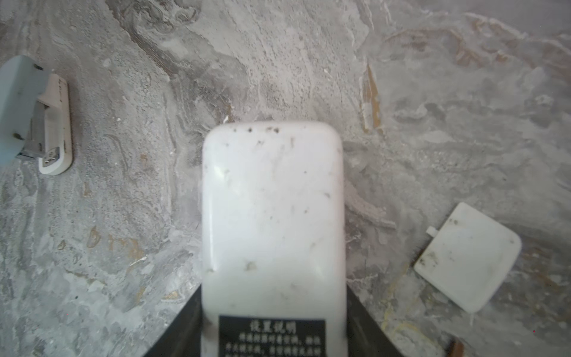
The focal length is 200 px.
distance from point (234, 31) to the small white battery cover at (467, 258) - 23 cm
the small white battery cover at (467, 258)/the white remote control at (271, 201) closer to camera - the white remote control
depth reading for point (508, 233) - 11 cm
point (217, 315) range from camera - 7 cm
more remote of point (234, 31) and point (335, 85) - point (234, 31)
